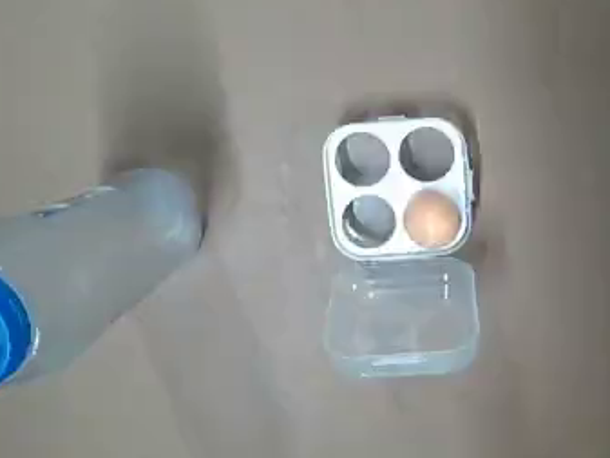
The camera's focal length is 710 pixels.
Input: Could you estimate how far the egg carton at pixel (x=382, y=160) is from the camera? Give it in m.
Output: 0.524 m
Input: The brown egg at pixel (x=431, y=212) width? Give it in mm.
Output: 41 mm
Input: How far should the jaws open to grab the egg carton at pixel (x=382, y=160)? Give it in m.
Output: 0.108 m
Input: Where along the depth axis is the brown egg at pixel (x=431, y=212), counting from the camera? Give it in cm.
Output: 50.7 cm
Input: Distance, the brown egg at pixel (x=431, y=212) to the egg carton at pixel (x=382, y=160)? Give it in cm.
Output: 5.6 cm
